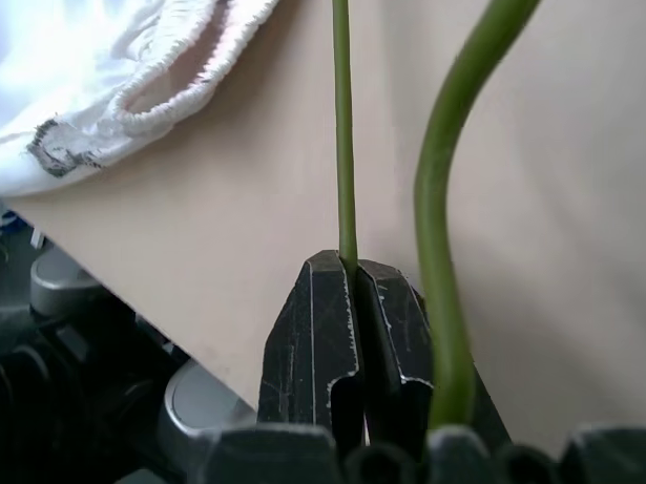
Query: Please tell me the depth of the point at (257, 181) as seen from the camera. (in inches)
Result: The depth is 6 in.
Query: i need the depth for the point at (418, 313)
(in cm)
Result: Depth: 7 cm.
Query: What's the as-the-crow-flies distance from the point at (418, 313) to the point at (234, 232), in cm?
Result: Somewhere around 11 cm.
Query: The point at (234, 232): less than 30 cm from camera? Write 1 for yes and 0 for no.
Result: 1
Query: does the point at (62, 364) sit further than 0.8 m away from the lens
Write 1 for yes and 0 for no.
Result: 0
